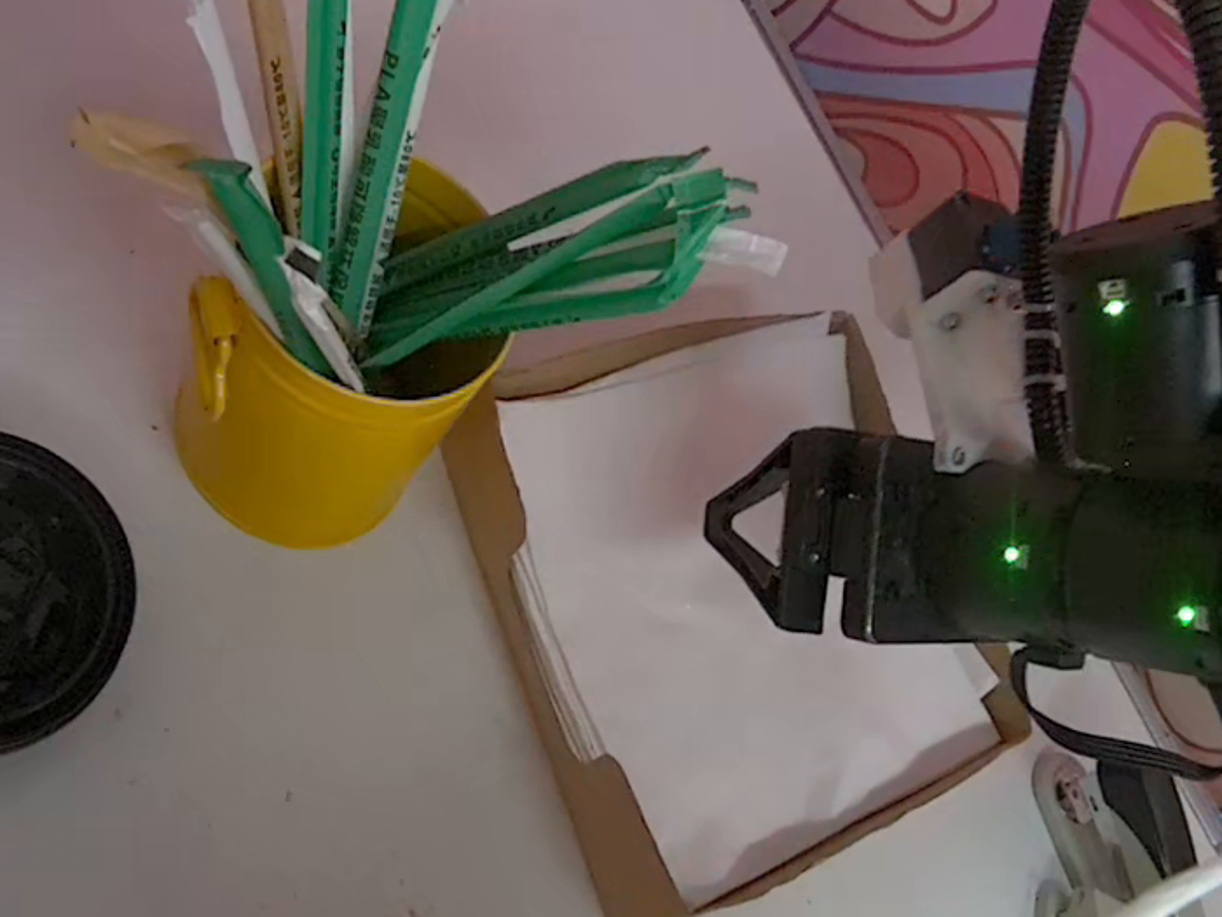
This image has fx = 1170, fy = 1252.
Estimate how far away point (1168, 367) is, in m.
0.308
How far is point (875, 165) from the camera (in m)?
0.776
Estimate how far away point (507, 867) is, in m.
0.449
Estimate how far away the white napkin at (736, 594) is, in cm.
46.8
